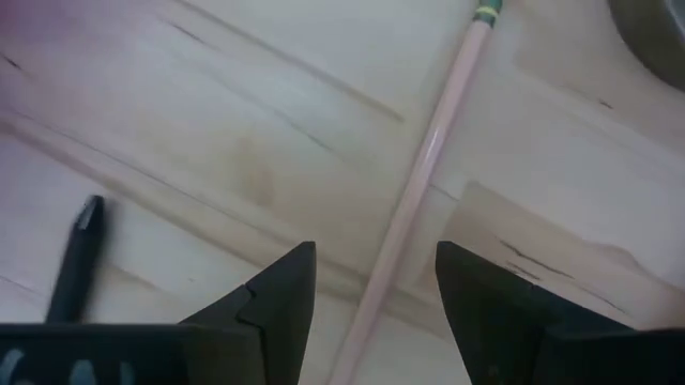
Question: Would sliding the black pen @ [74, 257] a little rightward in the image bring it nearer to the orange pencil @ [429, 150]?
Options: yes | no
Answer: yes

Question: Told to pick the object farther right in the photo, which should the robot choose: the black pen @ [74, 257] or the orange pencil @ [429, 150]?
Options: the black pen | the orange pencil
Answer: the orange pencil

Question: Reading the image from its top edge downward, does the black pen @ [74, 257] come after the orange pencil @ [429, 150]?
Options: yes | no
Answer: yes

